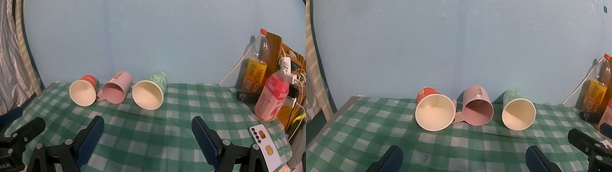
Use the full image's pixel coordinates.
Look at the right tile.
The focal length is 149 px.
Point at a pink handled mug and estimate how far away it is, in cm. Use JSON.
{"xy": [478, 108], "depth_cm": 38.7}
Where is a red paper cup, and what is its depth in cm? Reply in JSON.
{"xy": [434, 110], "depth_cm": 35.0}
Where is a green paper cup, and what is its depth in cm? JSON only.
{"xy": [517, 110], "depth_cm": 39.6}
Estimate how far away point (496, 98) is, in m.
0.47
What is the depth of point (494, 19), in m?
0.35
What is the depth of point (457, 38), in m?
0.37
